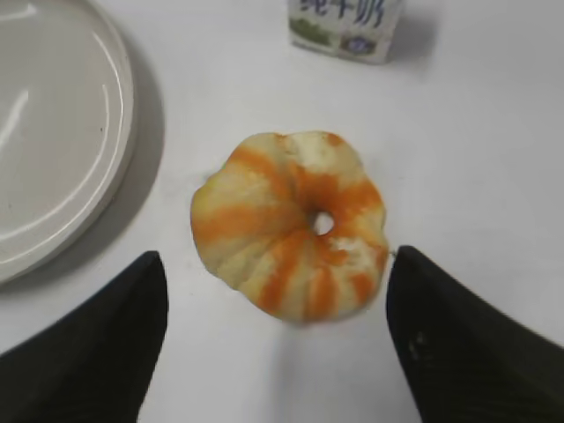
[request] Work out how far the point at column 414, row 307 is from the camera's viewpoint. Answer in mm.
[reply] It's about 102 millimetres away.
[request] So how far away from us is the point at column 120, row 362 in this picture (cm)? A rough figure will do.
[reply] 9 centimetres.
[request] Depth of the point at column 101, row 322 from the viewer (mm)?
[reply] The depth is 83 millimetres.
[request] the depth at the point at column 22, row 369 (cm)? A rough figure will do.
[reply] Looks like 7 centimetres.
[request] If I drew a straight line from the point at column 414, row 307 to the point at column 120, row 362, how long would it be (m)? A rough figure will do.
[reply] ~0.07 metres
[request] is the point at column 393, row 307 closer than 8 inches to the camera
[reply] Yes.
